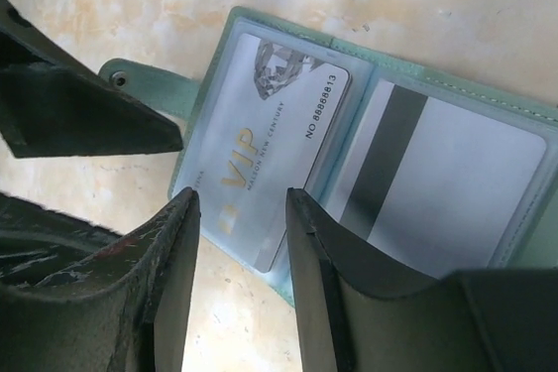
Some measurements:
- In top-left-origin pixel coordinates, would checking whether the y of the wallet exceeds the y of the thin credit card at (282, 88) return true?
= yes
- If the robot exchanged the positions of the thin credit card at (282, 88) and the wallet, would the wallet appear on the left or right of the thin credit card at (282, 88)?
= left
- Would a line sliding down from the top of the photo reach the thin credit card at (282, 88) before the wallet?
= yes
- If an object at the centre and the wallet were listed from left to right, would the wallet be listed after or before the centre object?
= after
